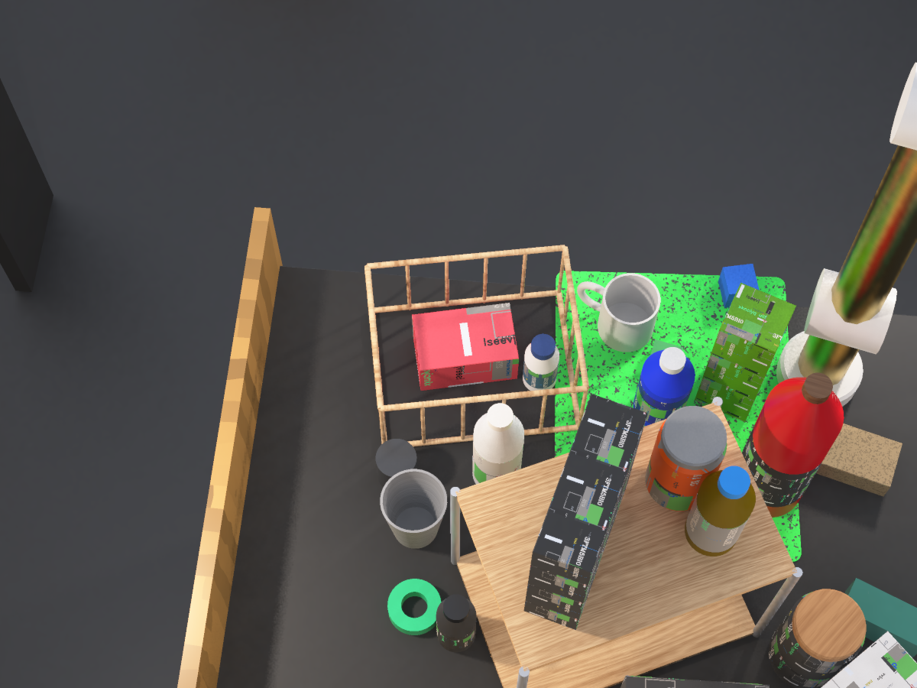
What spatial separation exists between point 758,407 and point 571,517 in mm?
615

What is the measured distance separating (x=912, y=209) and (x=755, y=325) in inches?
10.95

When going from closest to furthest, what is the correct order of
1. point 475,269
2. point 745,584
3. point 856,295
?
1. point 745,584
2. point 856,295
3. point 475,269

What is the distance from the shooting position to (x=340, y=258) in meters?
3.168

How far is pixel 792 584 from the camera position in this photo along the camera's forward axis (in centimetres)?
169.9

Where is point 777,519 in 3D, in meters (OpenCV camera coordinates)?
(0.393, 0.216, 1.966)

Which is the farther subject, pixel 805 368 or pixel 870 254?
pixel 805 368

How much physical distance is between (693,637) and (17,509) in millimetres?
1520

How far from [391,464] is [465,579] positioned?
16.5cm

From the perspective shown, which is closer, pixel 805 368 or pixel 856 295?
pixel 856 295

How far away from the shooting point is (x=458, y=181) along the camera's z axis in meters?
3.243

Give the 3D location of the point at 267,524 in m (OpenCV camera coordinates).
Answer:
(-0.236, 0.222, 1.964)

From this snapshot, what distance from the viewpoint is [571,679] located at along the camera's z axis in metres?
1.874

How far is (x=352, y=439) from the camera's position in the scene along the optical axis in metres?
2.011

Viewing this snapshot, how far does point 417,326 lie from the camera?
200.4 cm

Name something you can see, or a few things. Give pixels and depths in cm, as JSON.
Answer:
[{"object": "cylinder", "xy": [394, 459], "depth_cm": 193.8}]

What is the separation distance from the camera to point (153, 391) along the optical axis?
3049 millimetres

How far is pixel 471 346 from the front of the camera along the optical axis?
6.537 ft
